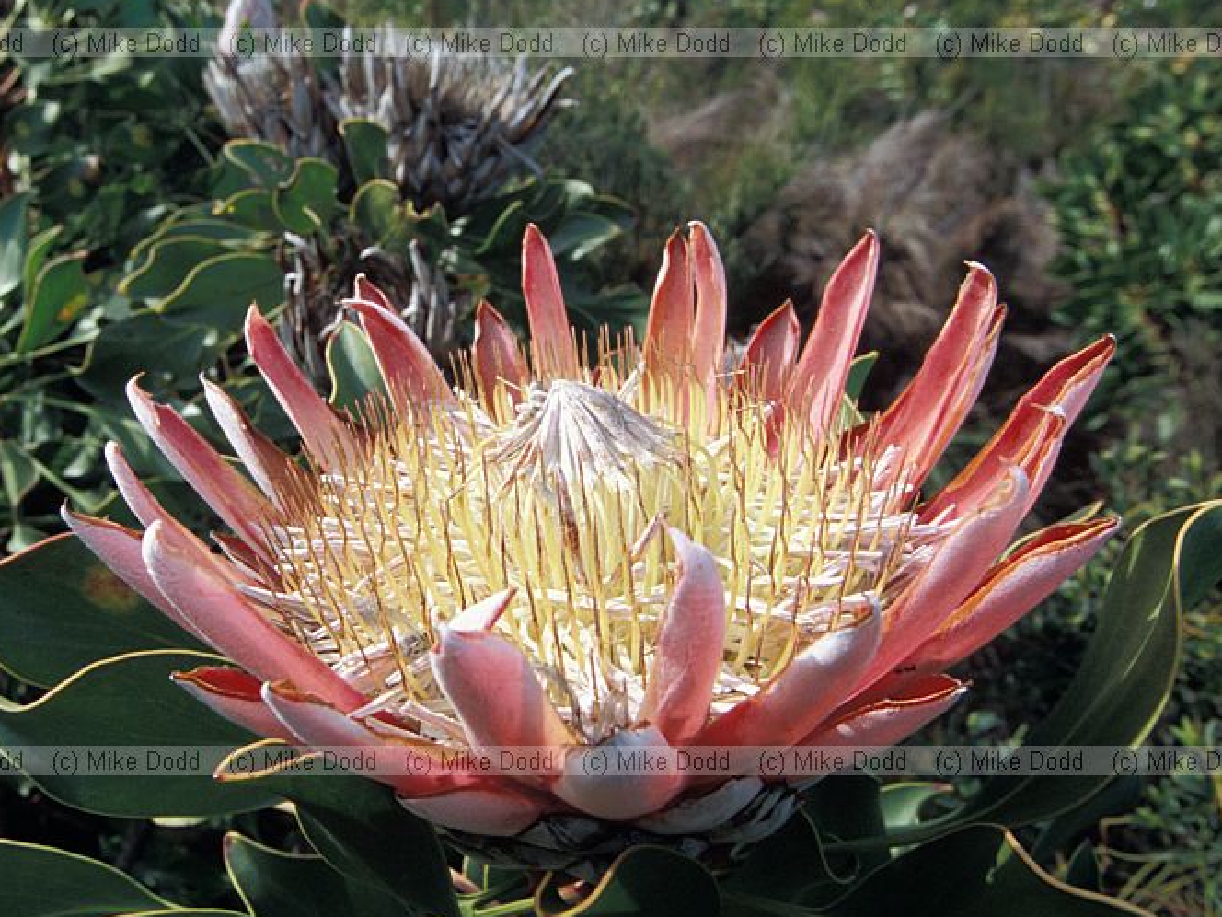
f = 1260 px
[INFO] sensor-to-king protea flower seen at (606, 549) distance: 257 mm.
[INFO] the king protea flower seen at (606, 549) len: 190 mm.
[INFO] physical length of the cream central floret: 136 mm.
